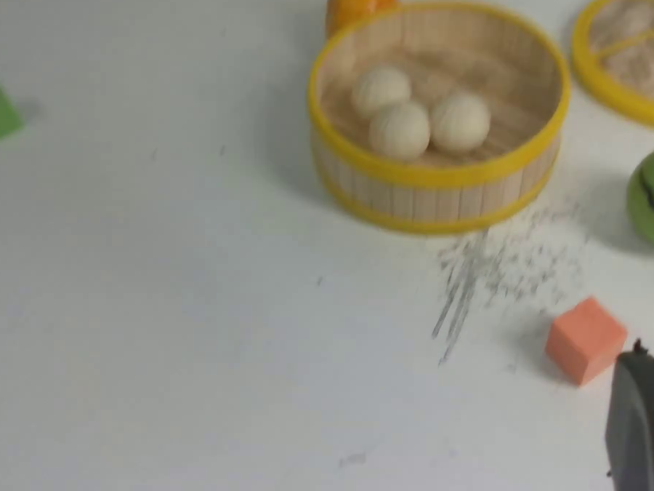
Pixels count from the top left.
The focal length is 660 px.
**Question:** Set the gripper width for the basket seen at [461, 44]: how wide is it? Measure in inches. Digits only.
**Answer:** 8.0

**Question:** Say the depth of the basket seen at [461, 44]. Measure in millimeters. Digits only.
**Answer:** 644

